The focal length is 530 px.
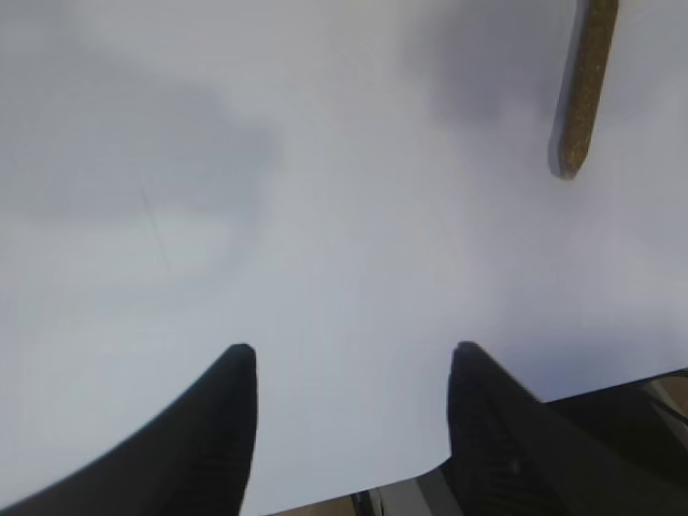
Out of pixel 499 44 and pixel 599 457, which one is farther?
pixel 499 44

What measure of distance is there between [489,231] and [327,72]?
11.7 cm

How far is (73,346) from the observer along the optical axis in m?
0.27

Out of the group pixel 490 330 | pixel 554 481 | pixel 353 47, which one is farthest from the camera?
pixel 490 330

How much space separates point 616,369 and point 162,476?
294 millimetres

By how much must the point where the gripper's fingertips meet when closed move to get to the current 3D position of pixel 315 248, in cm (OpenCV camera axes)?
(-1.7, -2.7, 15.4)

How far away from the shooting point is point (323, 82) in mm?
261

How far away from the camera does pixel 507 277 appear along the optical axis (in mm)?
286

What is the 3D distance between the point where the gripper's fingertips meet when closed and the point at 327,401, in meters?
0.18

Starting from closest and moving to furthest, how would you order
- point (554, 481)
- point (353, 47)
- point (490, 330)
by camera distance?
point (554, 481)
point (353, 47)
point (490, 330)

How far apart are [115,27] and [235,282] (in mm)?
134

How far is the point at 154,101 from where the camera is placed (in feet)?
0.84

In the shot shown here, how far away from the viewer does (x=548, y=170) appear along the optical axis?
0.910ft

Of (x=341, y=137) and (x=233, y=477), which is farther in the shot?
(x=341, y=137)

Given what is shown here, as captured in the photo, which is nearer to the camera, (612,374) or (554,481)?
(554,481)

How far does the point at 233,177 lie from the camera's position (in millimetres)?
265

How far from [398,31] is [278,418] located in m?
0.21

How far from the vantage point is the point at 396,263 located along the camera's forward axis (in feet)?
0.92

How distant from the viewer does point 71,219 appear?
262 millimetres

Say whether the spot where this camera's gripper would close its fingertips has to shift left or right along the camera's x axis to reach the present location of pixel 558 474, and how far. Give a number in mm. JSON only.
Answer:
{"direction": "right", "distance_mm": 26}

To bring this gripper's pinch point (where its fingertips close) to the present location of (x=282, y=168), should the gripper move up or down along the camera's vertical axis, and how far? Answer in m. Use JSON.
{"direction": "up", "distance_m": 0.068}

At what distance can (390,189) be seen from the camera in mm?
272

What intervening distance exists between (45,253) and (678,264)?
33.2 centimetres

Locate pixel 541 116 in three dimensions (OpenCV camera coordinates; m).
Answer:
(0.101, -0.063, 0.272)

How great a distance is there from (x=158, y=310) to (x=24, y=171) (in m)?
0.09

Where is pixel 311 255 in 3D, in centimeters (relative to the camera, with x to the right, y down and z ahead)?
(-1.7, 0.8, 27.5)

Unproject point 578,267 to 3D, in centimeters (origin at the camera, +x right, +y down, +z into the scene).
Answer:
(12.7, 1.4, 28.8)
